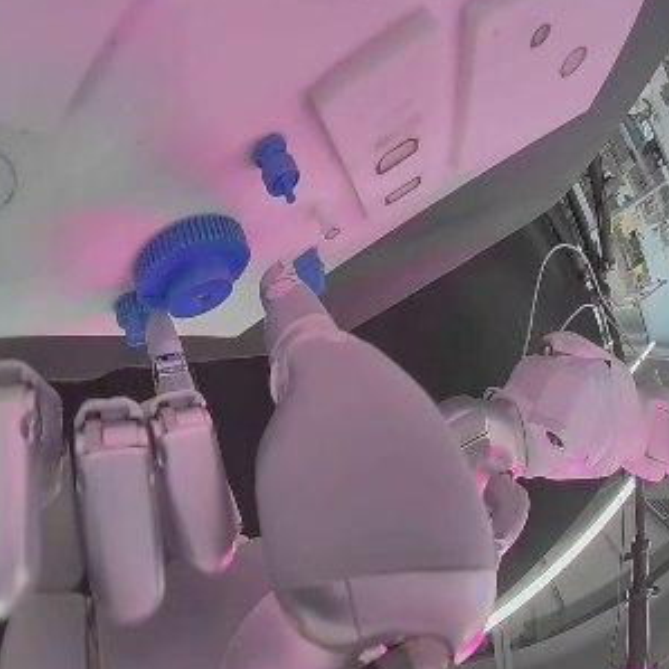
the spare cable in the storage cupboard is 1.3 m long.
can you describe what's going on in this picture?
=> a robot hand with pale jointed fingers is reaching toward some blue plastic parts, including a toothed gear, on a light surface. another robot hand or arm shows up on the right, and there's a cluttered room in the background. the view is tilted.
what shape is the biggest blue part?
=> it's round, with small teeth around its rim.
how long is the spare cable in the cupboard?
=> the spare cable is 1.3 m long.
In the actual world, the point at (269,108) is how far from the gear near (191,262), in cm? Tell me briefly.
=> About 6.4 cm, straight-line.
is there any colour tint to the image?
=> yeah, a strong pink tint
